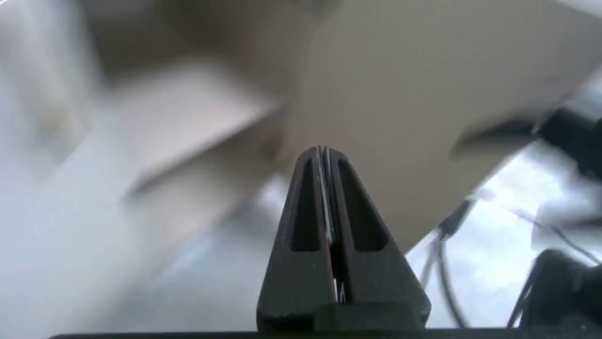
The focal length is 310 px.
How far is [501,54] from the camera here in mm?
382

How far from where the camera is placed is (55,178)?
350mm

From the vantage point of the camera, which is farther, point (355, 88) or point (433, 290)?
point (433, 290)

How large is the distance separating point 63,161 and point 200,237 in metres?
0.56

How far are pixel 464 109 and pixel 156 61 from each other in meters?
0.61

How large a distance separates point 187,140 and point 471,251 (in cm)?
98.0

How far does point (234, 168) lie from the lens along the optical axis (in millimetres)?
852

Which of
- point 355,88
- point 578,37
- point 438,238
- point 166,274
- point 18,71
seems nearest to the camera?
point 18,71

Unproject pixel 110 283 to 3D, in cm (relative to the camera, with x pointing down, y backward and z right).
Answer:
(21.0, -57.9, -36.1)

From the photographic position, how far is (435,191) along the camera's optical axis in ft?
1.84

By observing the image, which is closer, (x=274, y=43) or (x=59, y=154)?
(x=59, y=154)

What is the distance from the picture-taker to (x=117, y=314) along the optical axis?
70.4 cm

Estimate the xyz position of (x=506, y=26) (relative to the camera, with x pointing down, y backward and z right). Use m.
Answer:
(-0.178, -0.365, 0.250)

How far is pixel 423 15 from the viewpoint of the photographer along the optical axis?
0.42m

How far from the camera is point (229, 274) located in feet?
2.71

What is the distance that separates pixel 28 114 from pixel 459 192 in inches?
23.50

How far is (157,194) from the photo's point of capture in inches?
29.47

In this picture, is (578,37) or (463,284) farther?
(463,284)

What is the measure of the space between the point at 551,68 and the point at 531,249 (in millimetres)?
993

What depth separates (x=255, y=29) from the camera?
607mm

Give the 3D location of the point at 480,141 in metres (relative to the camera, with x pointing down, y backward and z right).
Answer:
(-0.049, -0.461, 0.274)

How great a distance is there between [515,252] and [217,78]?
1138 mm

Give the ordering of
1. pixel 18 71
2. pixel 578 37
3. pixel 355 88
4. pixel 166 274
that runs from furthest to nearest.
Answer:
pixel 166 274
pixel 355 88
pixel 578 37
pixel 18 71
